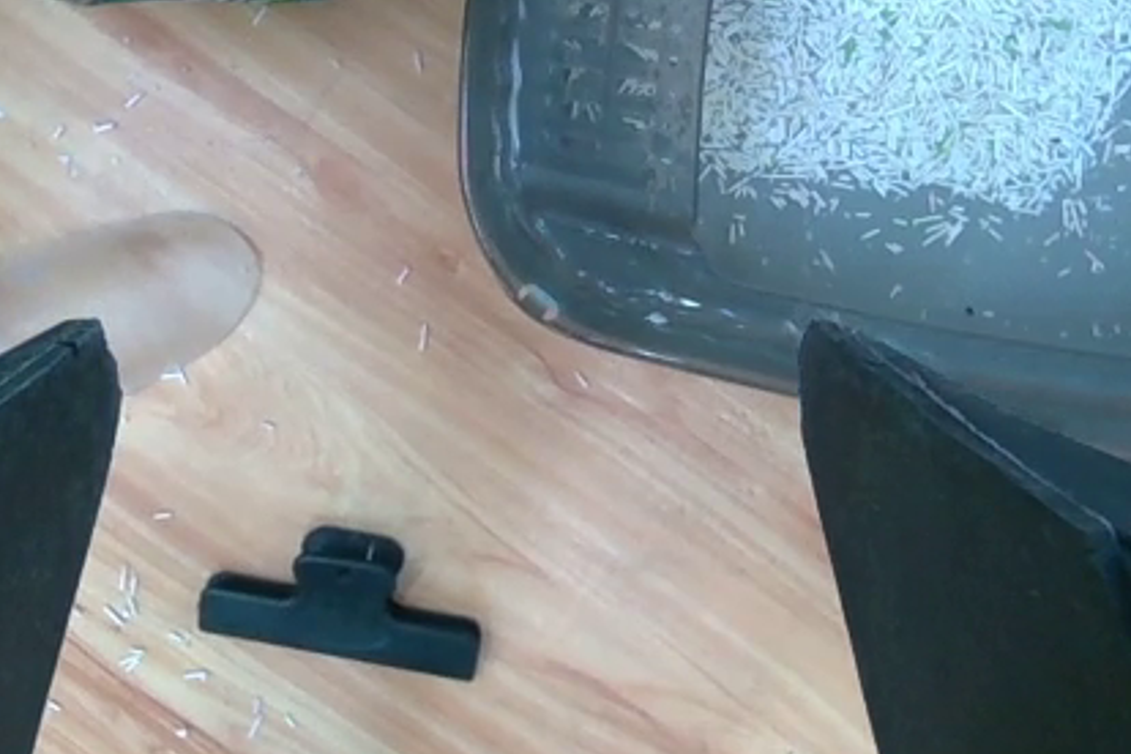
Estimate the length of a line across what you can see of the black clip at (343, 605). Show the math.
Actual size ≈ 4.4 cm
Edges: (334, 654), (357, 530)
Size in the image = √((357 − 334)² + (654 − 530)²) = 126 px
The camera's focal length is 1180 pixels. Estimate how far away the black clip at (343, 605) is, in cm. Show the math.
Depth = focal length × actual size / size in the image = 1180 × 4.4 / 126 = 41.2 cm
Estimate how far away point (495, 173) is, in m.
0.348
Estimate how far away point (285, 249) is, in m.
0.427
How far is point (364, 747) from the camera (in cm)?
42.3
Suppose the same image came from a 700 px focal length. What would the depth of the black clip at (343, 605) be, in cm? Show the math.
Depth = focal length × actual size / size in the image = 700 × 4.4 / 126 = 24.4 cm
